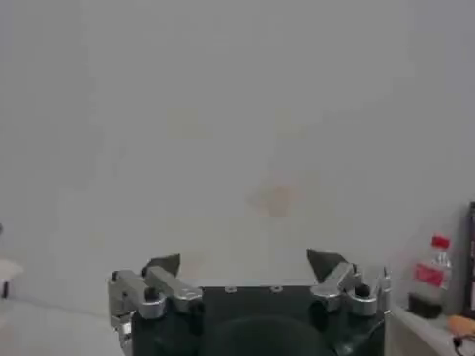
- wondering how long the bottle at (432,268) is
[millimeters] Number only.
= 165
